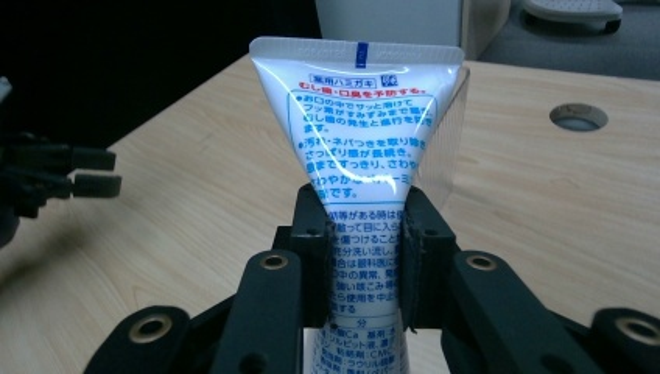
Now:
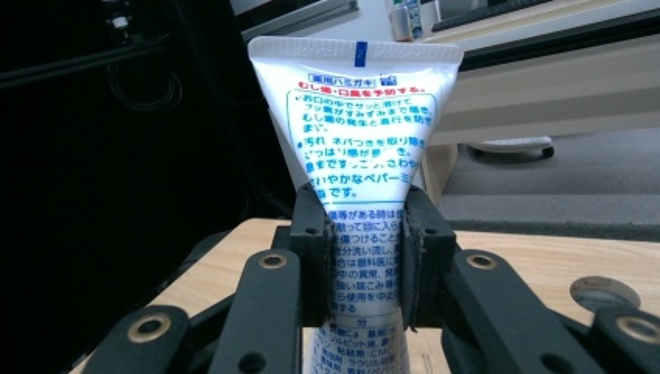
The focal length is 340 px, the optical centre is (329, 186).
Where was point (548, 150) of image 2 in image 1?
[613, 23]
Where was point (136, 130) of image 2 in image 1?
out of view
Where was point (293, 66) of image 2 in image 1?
moved
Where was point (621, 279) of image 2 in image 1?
[602, 107]
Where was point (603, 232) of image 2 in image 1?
hidden
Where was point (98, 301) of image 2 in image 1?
[135, 117]
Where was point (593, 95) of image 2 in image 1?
out of view
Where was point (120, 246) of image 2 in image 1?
[151, 69]
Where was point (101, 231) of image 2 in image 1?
[132, 50]
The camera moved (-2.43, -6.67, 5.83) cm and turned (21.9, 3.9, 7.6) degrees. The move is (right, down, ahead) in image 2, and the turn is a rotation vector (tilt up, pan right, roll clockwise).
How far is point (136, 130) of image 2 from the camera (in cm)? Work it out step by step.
In image 1: out of view, so can't triangulate
Depth by eye ≈ 123.8 cm
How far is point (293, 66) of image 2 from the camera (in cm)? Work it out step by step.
In image 1: it moved, so can't triangulate
Depth by eye ≈ 9.7 cm
